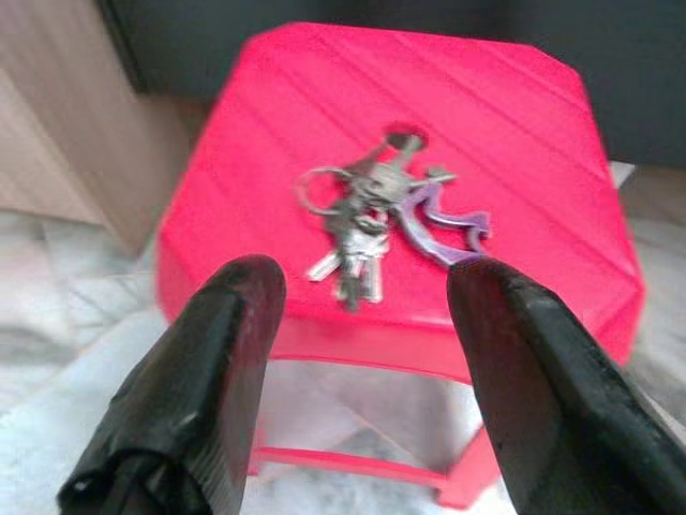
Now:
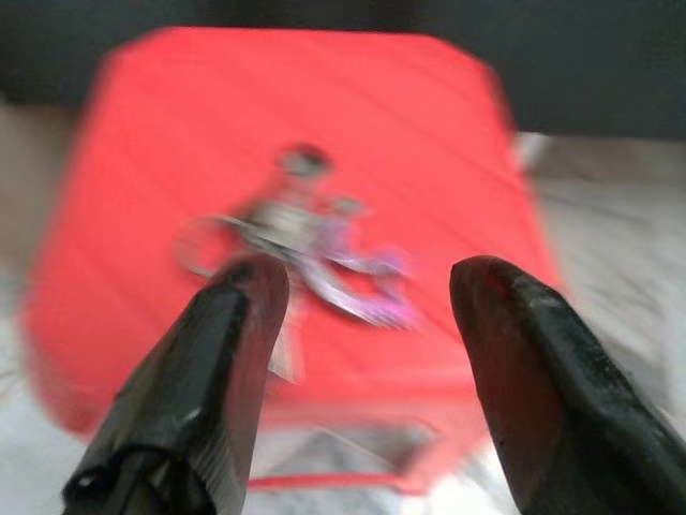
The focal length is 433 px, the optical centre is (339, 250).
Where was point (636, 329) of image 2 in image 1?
out of view
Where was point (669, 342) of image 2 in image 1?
out of view
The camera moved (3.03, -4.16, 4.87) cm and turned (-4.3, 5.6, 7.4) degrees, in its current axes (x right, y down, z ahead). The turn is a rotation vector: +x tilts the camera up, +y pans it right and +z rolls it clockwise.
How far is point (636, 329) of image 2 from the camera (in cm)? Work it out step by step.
Same point in image 1: out of view, so can't triangulate
Estimated depth ≈ 68.5 cm
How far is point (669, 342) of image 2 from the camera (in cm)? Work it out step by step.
Same point in image 1: out of view, so can't triangulate
Estimated depth ≈ 66.9 cm
